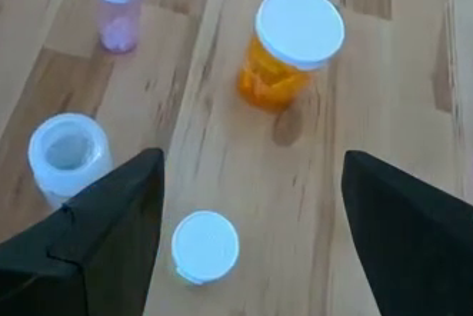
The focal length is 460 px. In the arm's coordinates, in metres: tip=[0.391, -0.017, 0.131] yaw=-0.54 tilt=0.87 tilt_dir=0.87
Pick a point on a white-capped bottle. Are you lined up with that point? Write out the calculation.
White-capped bottle: pixel (205, 246)
Where the gripper would land if it went straight down: (209, 241)
Offset right in the picture ~ -0.001 m
Offset up in the picture ~ -0.002 m
Picture right, in the arm's axes = (cos(yaw), sin(yaw)) = (cos(-0.54), sin(-0.54)) = (0.858, -0.514)
Picture up, in the arm's axes = (-sin(yaw), cos(yaw)) = (0.514, 0.858)
Move = offset right * picture right + offset up * picture up = -0.001 * (0.858, -0.514) + (-0.002) * (0.514, 0.858) = (-0.002, -0.001) m
Target = tip + move = (0.391, -0.017) + (-0.002, -0.001) = (0.389, -0.018) m
Length of the move = sqrt((-0.002)**2 + (-0.001)**2) = 0.002 m
Lined up (within 0.02 m)? 0.002 < 0.02, so yes
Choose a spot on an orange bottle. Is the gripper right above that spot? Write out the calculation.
Orange bottle: pixel (292, 46)
Where the gripper would land if it went straight down: (209, 241)
Offset right in the picture ~ 0.039 m
Offset up in the picture ~ 0.092 m
Picture right, in the arm's axes = (cos(yaw), sin(yaw)) = (cos(-0.54), sin(-0.54)) = (0.858, -0.514)
Picture up, in the arm's axes = (-sin(yaw), cos(yaw)) = (0.514, 0.858)
Move = offset right * picture right + offset up * picture up = 0.039 * (0.858, -0.514) + 0.092 * (0.514, 0.858) = (0.081, 0.059) m
Target = tip + move = (0.391, -0.017) + (0.081, 0.059) = (0.472, 0.042) m
Length of the move = sqrt(0.081**2 + 0.059**2) = 0.100 m
Lined up (within 0.02 m)? 0.100 >= 0.02, so no
